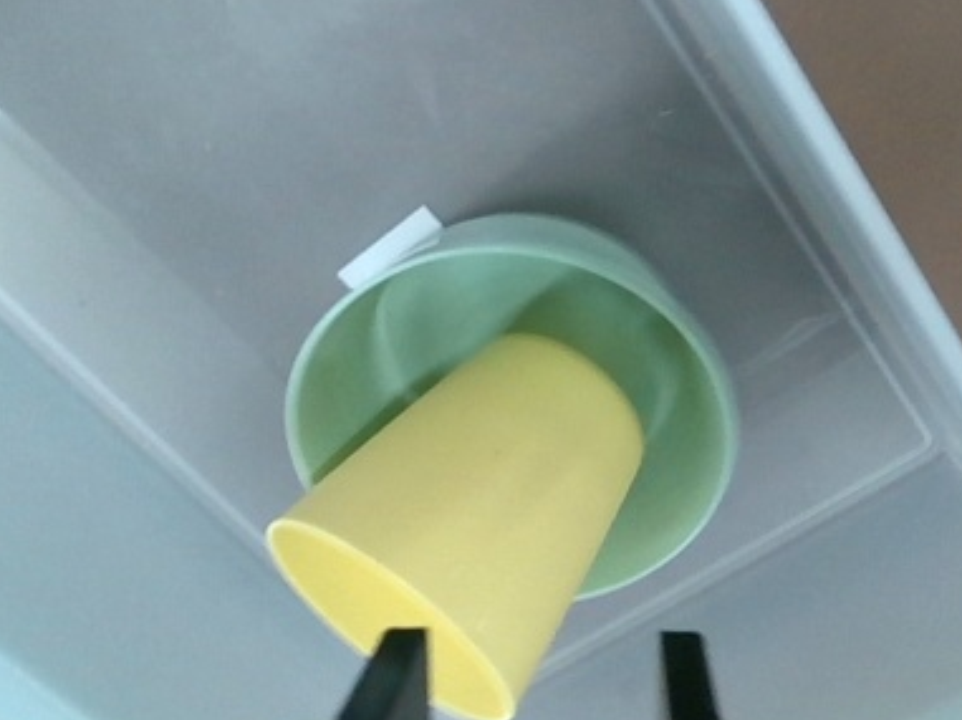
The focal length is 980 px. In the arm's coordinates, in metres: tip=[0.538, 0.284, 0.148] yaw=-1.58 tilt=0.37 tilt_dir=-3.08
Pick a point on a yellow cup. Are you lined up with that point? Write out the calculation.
Yellow cup: at (475, 509)
Where the gripper would land: (553, 298)
Error right in the image ≈ -0.018 m
Error up in the image ≈ -0.019 m
Image right, in the arm's axes = (cos(yaw), sin(yaw)) = (cos(-1.58), sin(-1.58)) = (-0.009, -1.000)
Image up, in the arm's axes = (-sin(yaw), cos(yaw)) = (1.000, -0.009)
Move = error right × image right + error up × image up = -0.018 × (-0.009, -1.000) + (-0.019) × (1.000, -0.009) = (-0.019, 0.018) m
Goal = tip + move = (0.538, 0.284) + (-0.019, 0.018) = (0.519, 0.302) m
Distance to move = √((-0.019)² + 0.018²) = 0.026 m
Lined up (within 0.02 m)? 0.026 ≥ 0.02, so no
